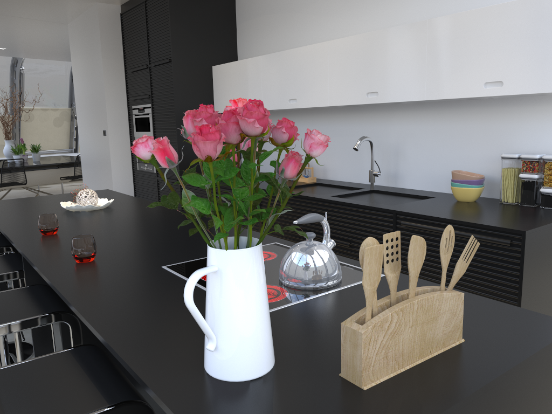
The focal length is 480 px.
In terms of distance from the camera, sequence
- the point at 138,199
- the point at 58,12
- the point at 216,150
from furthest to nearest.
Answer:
the point at 58,12, the point at 138,199, the point at 216,150

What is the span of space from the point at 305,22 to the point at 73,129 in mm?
9981

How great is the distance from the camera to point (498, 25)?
108 inches

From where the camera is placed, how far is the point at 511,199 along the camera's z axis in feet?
9.82

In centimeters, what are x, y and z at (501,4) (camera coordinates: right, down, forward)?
(128, -115, 272)

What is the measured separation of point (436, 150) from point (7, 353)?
3036 mm

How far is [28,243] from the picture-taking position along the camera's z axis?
2.31m

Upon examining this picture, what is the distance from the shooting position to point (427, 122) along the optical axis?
3.59 metres

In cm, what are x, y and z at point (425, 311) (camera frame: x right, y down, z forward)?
(34, 24, 108)

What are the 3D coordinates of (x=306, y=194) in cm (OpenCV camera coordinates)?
(24, -10, 364)

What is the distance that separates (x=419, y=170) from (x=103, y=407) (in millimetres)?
3079

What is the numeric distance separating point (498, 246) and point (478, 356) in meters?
1.48

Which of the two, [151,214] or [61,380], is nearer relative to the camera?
[61,380]

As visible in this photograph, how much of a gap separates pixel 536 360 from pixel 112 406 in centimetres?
101

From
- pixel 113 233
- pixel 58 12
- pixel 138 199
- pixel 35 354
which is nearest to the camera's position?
pixel 35 354

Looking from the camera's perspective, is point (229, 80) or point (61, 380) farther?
point (229, 80)

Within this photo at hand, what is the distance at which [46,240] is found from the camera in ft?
7.73

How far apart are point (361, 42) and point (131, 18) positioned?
343 cm

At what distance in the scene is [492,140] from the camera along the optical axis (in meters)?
3.21

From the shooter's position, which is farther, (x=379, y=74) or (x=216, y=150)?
(x=379, y=74)

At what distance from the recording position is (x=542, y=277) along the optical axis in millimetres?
2460

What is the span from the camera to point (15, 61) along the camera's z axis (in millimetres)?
11078

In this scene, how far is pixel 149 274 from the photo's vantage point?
1781 mm
